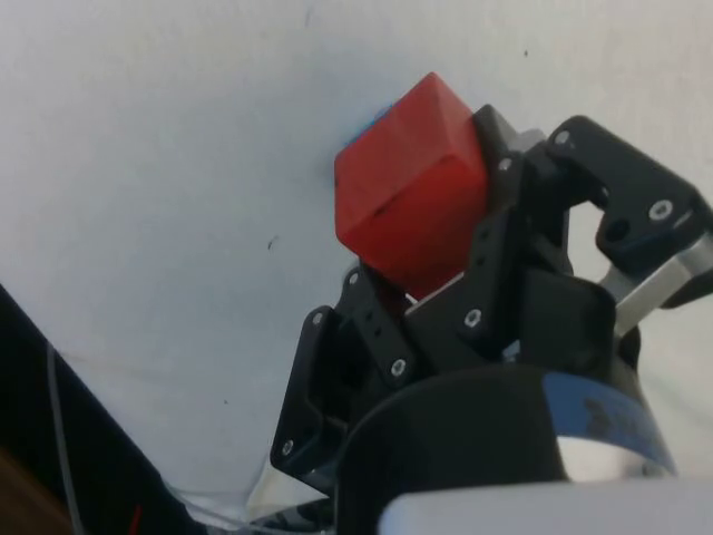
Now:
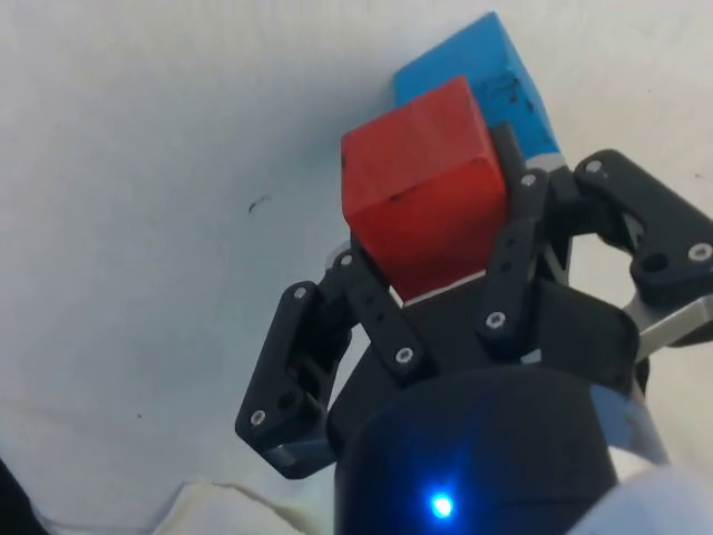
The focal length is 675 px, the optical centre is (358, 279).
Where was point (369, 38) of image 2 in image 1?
[320, 125]
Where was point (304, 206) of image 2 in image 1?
[306, 240]
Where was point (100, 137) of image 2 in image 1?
[160, 211]
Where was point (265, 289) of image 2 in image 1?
[293, 301]
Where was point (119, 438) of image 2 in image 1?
[214, 421]
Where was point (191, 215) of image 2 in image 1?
[229, 255]
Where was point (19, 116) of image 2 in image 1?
[107, 204]
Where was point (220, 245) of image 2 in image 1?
[254, 273]
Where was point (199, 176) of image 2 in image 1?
[229, 228]
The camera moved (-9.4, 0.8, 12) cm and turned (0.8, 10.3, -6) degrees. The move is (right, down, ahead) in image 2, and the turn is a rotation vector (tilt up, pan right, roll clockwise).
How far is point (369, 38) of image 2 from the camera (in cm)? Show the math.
Match in image 1: (320, 125)
Lens distortion: small
Corrected for the turn = (320, 125) rotated by (-0.8, -10.3, 6) degrees = (213, 122)
Disparity in x = 213 - 369 = -156 px
Pixels from centre = 213 - 358 = -145 px
Depth = (focal length · move right - pixels from centre · move ahead) / disparity = (675 · (-9.4) - (-145) · 12) / (-156) = (-6345 - (-1740)) / (-156) = -4605 / (-156) = 29.5 cm
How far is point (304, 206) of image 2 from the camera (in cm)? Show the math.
Match in image 1: (306, 240)
Lens distortion: small
Corrected for the turn = (306, 240) rotated by (-0.8, -10.3, 6) degrees = (185, 237)
Disparity in x = 185 - 304 = -119 px
Pixels from centre = 185 - 358 = -173 px
Depth = (focal length · move right - pixels from centre · move ahead) / disparity = (675 · (-9.4) - (-173) · 12) / (-119) = (-6345 - (-2076)) / (-119) = -4269 / (-119) = 35.9 cm
